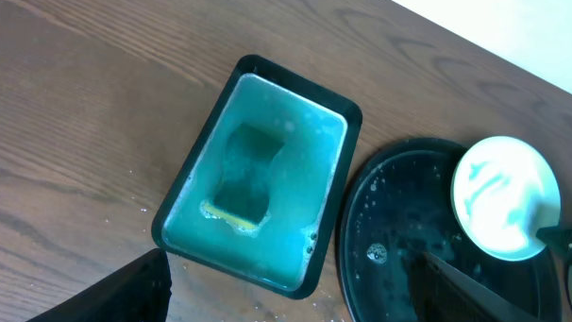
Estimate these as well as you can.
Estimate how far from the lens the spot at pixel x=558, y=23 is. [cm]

The depth is 53.8 centimetres.

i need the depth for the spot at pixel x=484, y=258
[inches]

Depth: 17.7 inches.

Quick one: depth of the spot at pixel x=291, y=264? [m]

Around 0.366 metres.

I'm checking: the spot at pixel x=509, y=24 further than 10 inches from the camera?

Yes.

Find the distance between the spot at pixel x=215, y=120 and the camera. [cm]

I'd say 39.7 centimetres.

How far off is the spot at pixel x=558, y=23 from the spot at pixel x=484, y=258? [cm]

approx 44.8 centimetres

